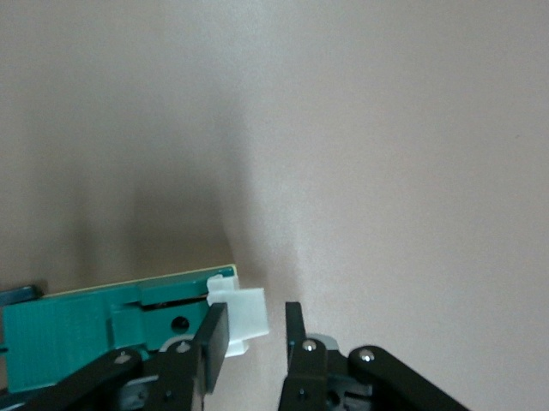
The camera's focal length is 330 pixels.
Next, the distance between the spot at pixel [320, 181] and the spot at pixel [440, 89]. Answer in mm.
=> 114 millimetres.
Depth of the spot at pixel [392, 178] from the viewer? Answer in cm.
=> 23.0 centimetres.
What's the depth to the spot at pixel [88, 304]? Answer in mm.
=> 172 millimetres.
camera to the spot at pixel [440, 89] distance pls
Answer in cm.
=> 24.0 centimetres.
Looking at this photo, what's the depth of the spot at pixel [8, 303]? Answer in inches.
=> 6.8 inches.
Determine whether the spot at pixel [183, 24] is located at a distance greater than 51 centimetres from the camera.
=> No.
